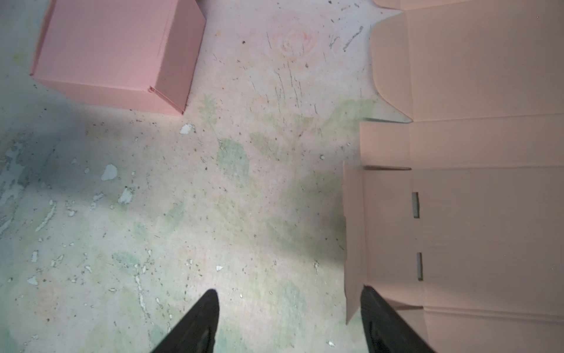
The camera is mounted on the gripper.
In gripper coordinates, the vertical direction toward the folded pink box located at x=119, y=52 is up.
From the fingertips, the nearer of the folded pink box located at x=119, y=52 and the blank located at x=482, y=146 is the blank.
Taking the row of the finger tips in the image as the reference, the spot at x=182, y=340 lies below it.
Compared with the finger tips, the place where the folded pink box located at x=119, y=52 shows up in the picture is higher.
